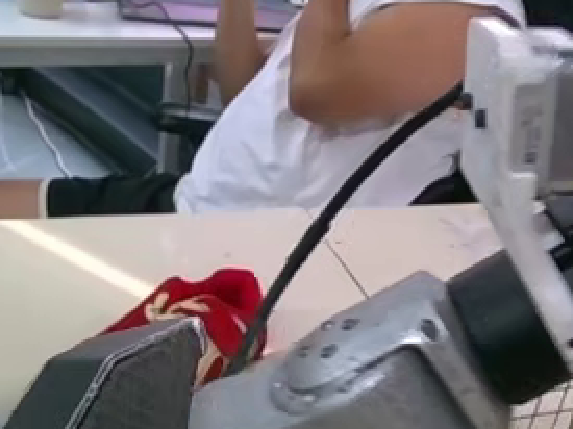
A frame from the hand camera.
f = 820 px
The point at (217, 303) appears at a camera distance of 51.8 cm.
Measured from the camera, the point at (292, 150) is 103.9 cm away.
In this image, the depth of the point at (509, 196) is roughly 20.7 cm.
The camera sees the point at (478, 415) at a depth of 23.2 cm.
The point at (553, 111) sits 20.2 cm from the camera.
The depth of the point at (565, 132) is 20.4 cm.
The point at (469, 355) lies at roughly 22.8 cm from the camera.
